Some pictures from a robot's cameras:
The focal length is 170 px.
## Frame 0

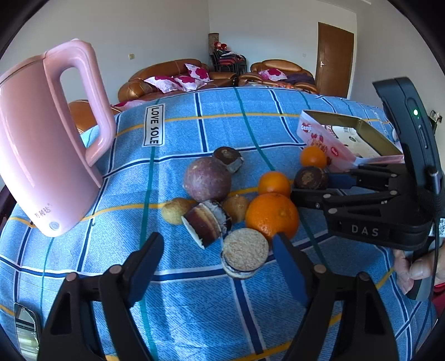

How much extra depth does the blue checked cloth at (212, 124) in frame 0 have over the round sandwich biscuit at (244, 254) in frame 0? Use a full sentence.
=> The front-to-back separation from the round sandwich biscuit at (244, 254) in frame 0 back to the blue checked cloth at (212, 124) in frame 0 is 0.156 m.
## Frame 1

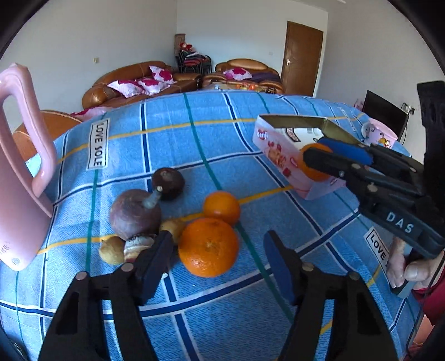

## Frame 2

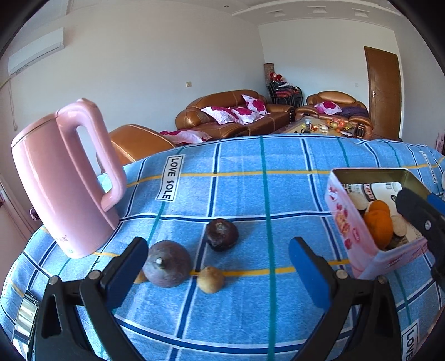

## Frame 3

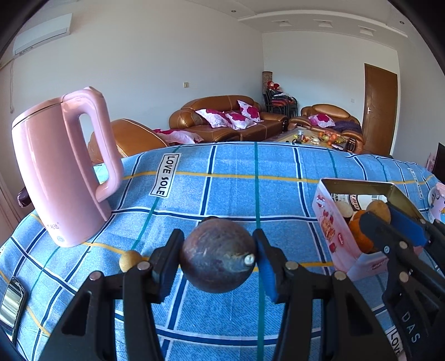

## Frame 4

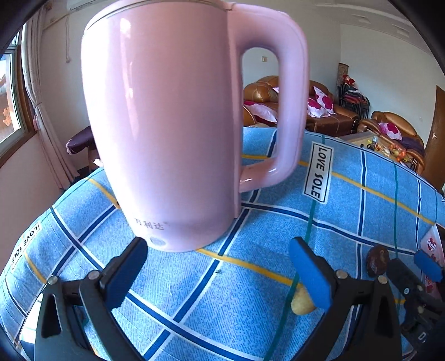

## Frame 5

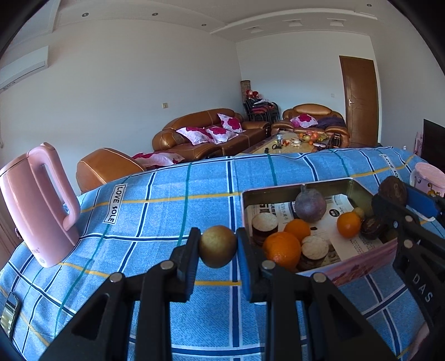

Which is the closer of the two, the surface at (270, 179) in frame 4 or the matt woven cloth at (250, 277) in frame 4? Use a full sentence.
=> Measured from the camera, the closer of the surface at (270, 179) in frame 4 and the matt woven cloth at (250, 277) in frame 4 is the matt woven cloth at (250, 277) in frame 4.
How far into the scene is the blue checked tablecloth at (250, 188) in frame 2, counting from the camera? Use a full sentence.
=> The estimated depth of the blue checked tablecloth at (250, 188) in frame 2 from the camera is 0.250 m.
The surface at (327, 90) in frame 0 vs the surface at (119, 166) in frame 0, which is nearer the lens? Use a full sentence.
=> For the surface at (327, 90) in frame 0 versus the surface at (119, 166) in frame 0, closer to the camera is the surface at (119, 166) in frame 0.
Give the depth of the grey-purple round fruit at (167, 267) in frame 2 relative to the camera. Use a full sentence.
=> The camera is separated from the grey-purple round fruit at (167, 267) in frame 2 by 0.132 m.
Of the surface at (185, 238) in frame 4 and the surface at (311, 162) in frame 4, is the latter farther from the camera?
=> Yes.
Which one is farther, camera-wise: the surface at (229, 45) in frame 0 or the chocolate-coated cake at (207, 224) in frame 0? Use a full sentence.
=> Of the surface at (229, 45) in frame 0 and the chocolate-coated cake at (207, 224) in frame 0, the one farther from the camera is the surface at (229, 45) in frame 0.
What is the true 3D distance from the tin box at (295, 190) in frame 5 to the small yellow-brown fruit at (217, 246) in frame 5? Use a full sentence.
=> In the real scene, the tin box at (295, 190) in frame 5 and the small yellow-brown fruit at (217, 246) in frame 5 are separated by 0.189 m, point to point.
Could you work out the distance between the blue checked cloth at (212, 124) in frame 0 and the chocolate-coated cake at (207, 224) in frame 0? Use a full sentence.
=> Going straight from the blue checked cloth at (212, 124) in frame 0 to the chocolate-coated cake at (207, 224) in frame 0 covers 0.190 m.
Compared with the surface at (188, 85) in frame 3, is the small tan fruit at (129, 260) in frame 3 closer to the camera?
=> Yes.
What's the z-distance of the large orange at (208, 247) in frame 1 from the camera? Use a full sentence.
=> The camera is separated from the large orange at (208, 247) in frame 1 by 0.110 m.
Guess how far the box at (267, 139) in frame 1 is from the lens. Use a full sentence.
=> Looking through the camera, the box at (267, 139) in frame 1 is about 0.233 m away.
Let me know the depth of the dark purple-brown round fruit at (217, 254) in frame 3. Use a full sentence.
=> The dark purple-brown round fruit at (217, 254) in frame 3 is at a depth of 0.083 m.
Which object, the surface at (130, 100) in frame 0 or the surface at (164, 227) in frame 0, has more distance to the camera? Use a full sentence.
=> Between the surface at (130, 100) in frame 0 and the surface at (164, 227) in frame 0, the one lying at greater depth is the surface at (130, 100) in frame 0.
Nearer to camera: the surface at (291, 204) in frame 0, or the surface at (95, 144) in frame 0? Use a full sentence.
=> Between the surface at (291, 204) in frame 0 and the surface at (95, 144) in frame 0, the one closer to the camera is the surface at (291, 204) in frame 0.
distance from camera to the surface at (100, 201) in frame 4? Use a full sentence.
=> The surface at (100, 201) in frame 4 lies at roughly 0.191 m from the camera.
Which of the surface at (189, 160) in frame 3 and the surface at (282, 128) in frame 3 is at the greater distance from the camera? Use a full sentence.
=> Of the surface at (189, 160) in frame 3 and the surface at (282, 128) in frame 3, the more distant from the viewpoint is the surface at (282, 128) in frame 3.
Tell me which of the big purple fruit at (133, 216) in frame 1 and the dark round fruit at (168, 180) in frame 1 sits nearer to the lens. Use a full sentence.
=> Out of the big purple fruit at (133, 216) in frame 1 and the dark round fruit at (168, 180) in frame 1, closest to the camera is the big purple fruit.
